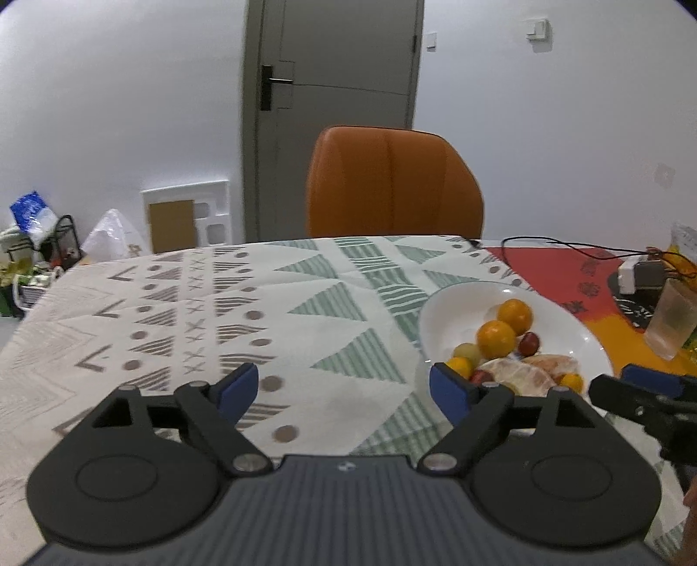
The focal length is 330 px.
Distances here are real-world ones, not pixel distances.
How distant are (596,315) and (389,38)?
5.307ft

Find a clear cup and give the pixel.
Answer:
[673, 320]

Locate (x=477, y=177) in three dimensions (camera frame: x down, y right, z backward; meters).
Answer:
(-0.461, 0.537, -1.188)

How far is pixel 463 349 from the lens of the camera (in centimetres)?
26.8

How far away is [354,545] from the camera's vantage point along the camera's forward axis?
3.8cm

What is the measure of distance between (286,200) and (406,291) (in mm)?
1385

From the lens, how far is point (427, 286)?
39.3cm

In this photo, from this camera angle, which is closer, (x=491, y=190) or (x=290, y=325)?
(x=290, y=325)

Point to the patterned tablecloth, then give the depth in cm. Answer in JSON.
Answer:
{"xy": [218, 314], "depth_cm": 31.9}

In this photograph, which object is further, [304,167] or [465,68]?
[304,167]

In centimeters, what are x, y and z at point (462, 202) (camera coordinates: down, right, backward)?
(-22.7, 30.0, -77.4)

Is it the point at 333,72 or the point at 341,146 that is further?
the point at 333,72

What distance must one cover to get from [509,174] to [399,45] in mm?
958

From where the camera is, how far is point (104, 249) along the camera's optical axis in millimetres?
1209

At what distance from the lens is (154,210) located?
138.2cm

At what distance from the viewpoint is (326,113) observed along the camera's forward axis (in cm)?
144.0

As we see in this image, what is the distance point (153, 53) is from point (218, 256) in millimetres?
1416

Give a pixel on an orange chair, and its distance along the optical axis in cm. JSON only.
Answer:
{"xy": [392, 183], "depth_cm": 76.5}

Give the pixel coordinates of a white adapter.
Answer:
(641, 277)

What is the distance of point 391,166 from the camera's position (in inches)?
29.60

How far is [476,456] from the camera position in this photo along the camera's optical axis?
0.210ft
